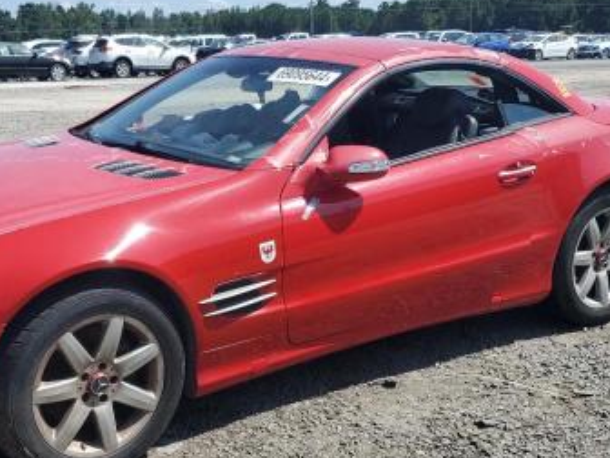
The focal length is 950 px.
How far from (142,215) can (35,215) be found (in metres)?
0.38

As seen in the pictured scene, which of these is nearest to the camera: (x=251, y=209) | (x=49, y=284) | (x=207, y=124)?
(x=49, y=284)

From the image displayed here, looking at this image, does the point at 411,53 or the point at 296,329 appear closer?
the point at 296,329

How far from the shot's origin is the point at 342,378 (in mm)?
4371

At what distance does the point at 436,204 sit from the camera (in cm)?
428

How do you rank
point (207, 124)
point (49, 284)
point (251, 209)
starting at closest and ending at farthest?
point (49, 284) → point (251, 209) → point (207, 124)

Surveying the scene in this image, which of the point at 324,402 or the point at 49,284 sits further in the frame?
the point at 324,402

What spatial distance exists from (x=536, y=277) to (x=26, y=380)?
2.73 metres

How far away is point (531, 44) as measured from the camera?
51.5 m

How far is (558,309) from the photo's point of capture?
200 inches

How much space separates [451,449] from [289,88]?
5.78ft

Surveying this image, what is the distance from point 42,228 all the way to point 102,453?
0.83 m

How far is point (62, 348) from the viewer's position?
10.4ft

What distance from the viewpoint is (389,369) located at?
4.51 meters

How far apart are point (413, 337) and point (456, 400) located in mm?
833

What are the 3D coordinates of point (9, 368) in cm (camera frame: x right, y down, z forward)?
(-97, 46, 304)

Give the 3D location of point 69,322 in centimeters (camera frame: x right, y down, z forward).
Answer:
(-79, 32, 315)

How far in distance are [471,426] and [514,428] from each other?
173 millimetres

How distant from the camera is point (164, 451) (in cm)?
363

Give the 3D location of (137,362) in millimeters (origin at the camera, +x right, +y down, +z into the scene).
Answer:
(-601, 479, 3354)

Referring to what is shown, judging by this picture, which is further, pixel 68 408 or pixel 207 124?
pixel 207 124

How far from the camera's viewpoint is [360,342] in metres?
4.15

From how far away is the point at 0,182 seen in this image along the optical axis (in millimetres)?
3739
